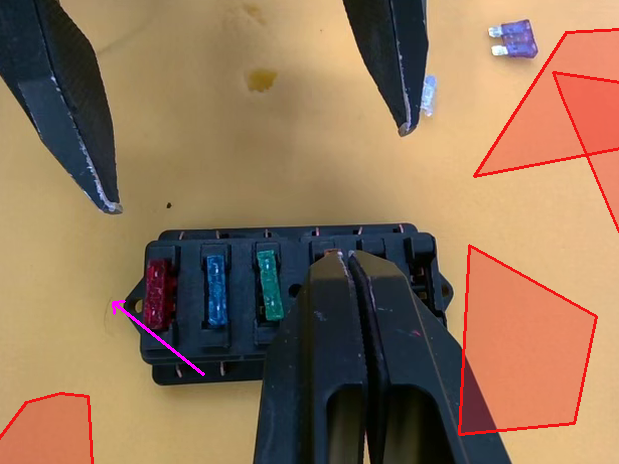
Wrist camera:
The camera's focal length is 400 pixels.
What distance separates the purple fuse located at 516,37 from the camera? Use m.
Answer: Around 0.178 metres.
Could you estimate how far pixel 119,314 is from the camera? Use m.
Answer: Somewhere near 0.137 metres.
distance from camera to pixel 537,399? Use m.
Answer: 0.143 metres, roughly.
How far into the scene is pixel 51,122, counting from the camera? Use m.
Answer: Roughly 0.086 metres.
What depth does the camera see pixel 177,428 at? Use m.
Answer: 0.130 metres.
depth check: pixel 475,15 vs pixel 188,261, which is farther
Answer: The farther one is pixel 475,15.
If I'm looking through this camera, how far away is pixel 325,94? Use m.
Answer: It's roughly 0.166 metres from the lens.
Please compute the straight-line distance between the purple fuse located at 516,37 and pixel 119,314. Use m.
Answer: Approximately 0.203 metres.
